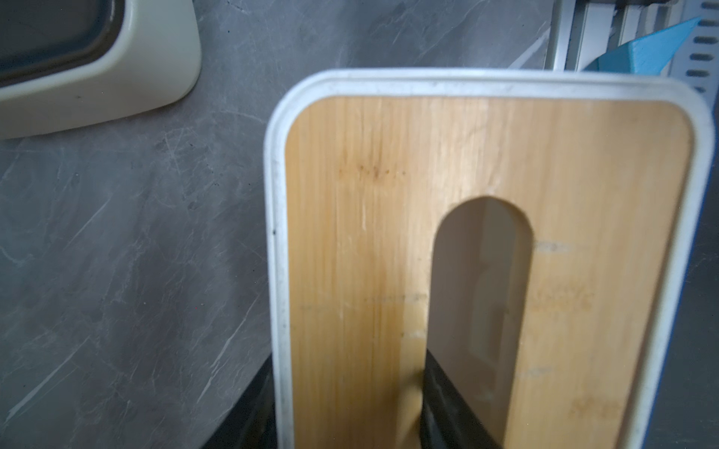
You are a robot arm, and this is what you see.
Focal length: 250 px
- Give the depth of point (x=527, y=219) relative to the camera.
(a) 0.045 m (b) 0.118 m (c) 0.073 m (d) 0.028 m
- c
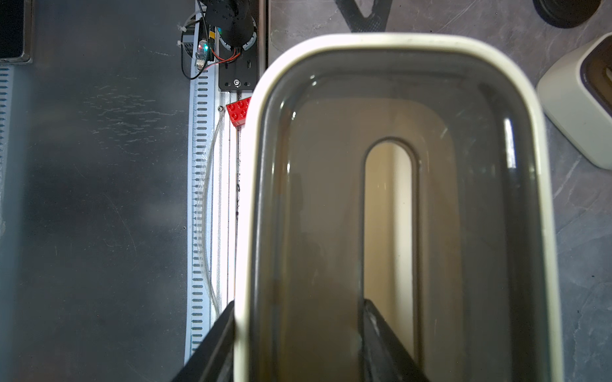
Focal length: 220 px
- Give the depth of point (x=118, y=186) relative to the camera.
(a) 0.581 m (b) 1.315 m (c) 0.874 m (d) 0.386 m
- d
